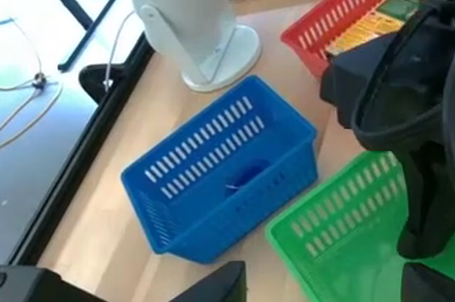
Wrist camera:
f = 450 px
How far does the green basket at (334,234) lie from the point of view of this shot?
33.1 centimeters.
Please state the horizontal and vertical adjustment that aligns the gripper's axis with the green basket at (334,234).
2.8 centimeters to the right, then 7.8 centimeters down.
